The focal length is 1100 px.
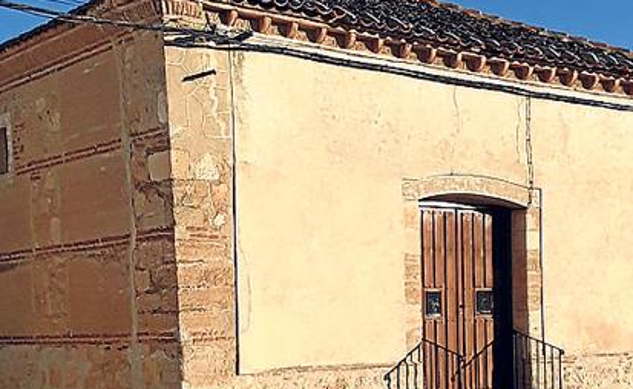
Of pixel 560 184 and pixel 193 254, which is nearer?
pixel 193 254

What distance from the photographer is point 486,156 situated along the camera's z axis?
44.3ft

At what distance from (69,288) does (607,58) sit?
26.5 feet

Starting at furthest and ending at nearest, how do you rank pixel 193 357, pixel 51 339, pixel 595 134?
pixel 595 134 > pixel 51 339 > pixel 193 357

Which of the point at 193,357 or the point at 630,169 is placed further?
the point at 630,169

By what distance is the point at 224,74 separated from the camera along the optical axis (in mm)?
11043

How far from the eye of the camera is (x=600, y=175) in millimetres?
14798

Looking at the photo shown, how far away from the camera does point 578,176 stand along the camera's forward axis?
574 inches

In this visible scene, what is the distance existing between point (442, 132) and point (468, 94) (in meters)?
0.68

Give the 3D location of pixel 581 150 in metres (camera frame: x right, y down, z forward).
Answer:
(3.53, -0.58, 14.60)

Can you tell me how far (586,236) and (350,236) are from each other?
4.12 metres

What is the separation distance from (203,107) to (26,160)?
10.2 feet

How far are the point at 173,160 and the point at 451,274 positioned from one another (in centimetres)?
435

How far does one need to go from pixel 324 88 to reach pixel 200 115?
166cm

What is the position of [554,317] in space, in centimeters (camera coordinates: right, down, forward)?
(304, 158, 1406)

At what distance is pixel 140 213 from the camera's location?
1103 centimetres

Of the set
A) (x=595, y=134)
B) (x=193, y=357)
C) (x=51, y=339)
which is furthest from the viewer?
(x=595, y=134)

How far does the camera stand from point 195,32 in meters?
10.7

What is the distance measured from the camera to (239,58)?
11173mm

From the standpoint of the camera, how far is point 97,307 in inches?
459

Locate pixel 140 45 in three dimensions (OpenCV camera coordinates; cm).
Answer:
(-175, -149, 1095)

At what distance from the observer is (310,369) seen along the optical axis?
11.5m

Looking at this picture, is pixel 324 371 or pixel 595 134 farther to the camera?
pixel 595 134
